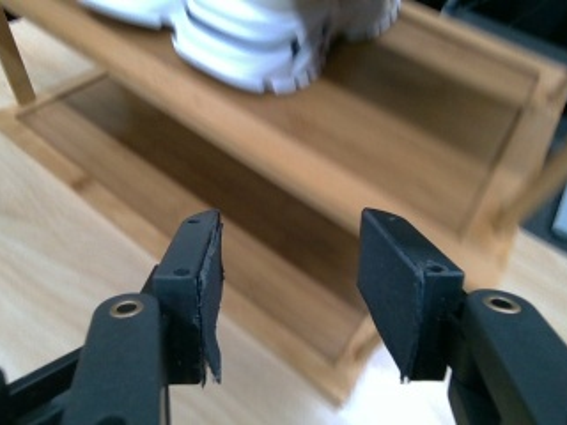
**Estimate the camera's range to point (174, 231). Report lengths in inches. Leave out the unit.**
14

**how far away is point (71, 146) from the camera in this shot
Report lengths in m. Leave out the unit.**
0.41

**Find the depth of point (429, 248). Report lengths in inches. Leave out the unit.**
3

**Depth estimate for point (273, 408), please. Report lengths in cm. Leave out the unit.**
29

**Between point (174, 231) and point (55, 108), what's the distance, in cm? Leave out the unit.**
23

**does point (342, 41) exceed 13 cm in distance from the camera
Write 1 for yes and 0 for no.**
1

